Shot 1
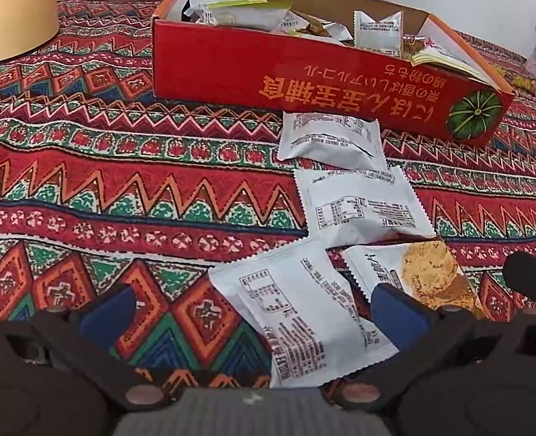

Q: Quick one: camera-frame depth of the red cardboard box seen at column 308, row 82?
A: 27.3 cm.
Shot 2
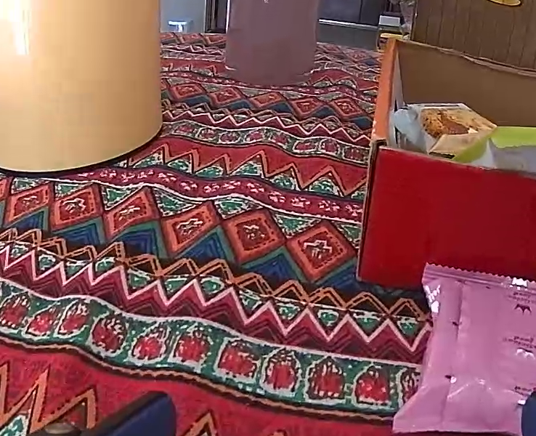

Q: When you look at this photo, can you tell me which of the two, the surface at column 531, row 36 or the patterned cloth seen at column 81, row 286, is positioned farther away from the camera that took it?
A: The surface at column 531, row 36.
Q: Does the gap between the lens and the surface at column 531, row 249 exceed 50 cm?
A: No.
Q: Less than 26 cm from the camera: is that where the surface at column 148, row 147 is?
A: No.
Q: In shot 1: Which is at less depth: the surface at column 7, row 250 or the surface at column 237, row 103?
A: The surface at column 7, row 250.
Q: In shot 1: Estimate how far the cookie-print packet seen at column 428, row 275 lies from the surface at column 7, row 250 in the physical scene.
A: 23.4 cm.
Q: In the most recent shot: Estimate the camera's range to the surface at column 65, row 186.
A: 32.1 cm.
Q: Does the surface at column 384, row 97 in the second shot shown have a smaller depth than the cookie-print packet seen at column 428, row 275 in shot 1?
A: No.
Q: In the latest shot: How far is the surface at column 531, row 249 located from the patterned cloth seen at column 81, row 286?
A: 20.0 cm.
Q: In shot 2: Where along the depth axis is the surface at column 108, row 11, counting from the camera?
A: 30.2 cm.
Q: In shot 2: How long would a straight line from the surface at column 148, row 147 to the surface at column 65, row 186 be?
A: 7.4 cm.
